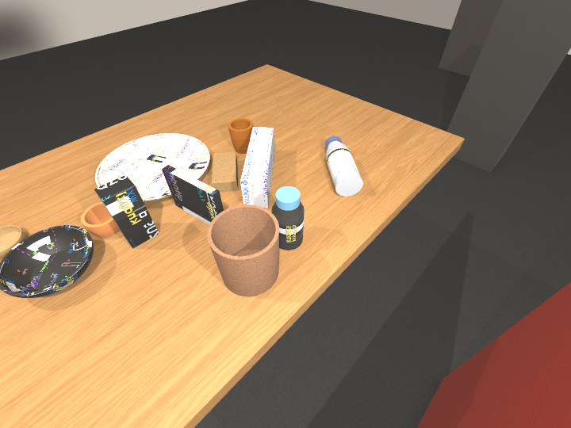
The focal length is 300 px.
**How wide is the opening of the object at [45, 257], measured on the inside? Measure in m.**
0.098 meters

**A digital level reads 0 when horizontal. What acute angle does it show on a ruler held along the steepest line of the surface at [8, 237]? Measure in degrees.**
1°

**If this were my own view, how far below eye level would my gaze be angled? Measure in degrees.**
47°

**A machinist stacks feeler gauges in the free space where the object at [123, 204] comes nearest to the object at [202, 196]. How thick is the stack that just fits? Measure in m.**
0.047 meters

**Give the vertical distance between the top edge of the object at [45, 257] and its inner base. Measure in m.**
0.028 meters

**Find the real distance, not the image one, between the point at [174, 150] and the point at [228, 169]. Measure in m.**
0.145 meters

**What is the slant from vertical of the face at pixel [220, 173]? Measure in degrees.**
90°

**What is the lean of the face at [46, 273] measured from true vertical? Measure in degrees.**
90°

